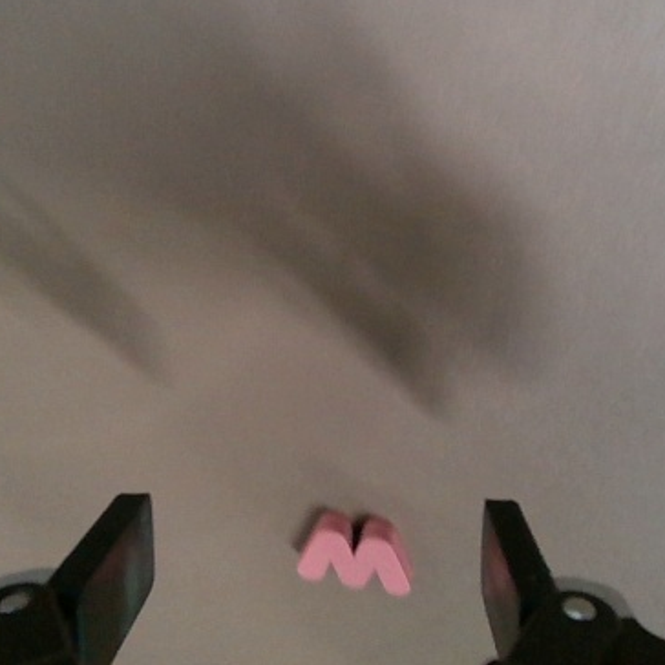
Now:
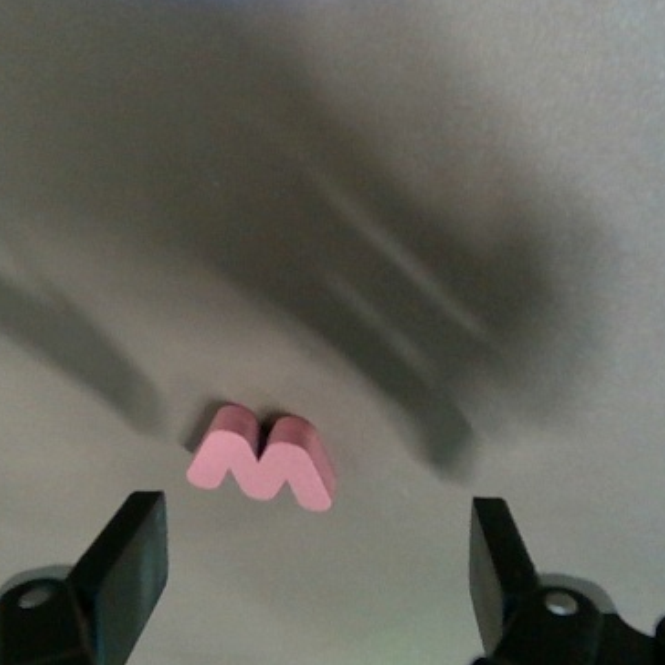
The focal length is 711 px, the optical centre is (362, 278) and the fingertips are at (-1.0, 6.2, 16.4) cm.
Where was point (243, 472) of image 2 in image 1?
[342, 565]
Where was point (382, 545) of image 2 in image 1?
[452, 623]
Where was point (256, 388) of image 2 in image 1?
[351, 497]
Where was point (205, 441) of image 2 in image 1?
[311, 540]
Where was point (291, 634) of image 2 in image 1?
out of view
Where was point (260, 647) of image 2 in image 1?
out of view
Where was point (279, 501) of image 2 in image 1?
[369, 588]
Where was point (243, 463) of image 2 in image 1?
[342, 557]
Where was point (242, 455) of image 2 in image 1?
[340, 551]
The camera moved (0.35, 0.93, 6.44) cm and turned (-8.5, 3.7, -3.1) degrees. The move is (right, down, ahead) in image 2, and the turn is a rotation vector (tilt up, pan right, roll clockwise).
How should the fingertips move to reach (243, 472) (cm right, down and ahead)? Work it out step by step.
In image 1: (342, 565)
Lens distortion: small
Corrected for the turn = (342, 565) rotated by (8.5, -3.7, 3.1) degrees = (286, 447)
Shift in x = 286 − 243 = 43 px
Pixels from centre = 286 − 362 = -76 px
Depth = (focal length × move right − pixels from centre × move ahead) / shift = (711 × 0.35 − (-76) × 6.44) / 43 = (248.85 − (-489.44)) / 43 = 738.29 / 43 = 17.2 cm
Right of the camera = (x − centre x) × depth / focal length = (243 − 362) × 17.2 / 711 = -2.9 cm
Down from the camera = (y − centre y) × depth / focal length = (472 − 278) × 17.2 / 711 = 4.7 cm
Offset = (right, down, depth) − fingertips = (-2.9, 4.7, 17.2) − (-1.0, 6.2, 16.4) = (-1.9, -1.5, 0.8) cm
Would closing now pinch that exact spot? maybe
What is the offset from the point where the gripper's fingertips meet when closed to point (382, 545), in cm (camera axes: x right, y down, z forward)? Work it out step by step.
In image 1: (452, 623)
Lens distortion: small
Corrected for the turn = (452, 623) rotated by (8.5, -3.7, 3.1) degrees = (387, 502)
Shift in y = 502 − 545 = -43 px
Pixels from centre = 502 − 278 = 224 px
Depth = (focal length × move down − pixels from centre × move ahead) / shift = (711 × 0.93 − 224 × 6.44) / (-43) = (661.23 − 1442.56) / (-43) = -781.33 / (-43) = 18.2 cm
Right of the camera = (x − centre x) × depth / focal length = (382 − 362) × 18.2 / 711 = 0.5 cm
Down from the camera = (y − centre y) × depth / focal length = (545 − 278) × 18.2 / 711 = 6.8 cm
Offset = (right, down, depth) − fingertips = (0.5, 6.8, 18.2) − (-1.0, 6.2, 16.4) = (1.5, 0.6, 1.8) cm
Would closing now pinch that exact spot? no
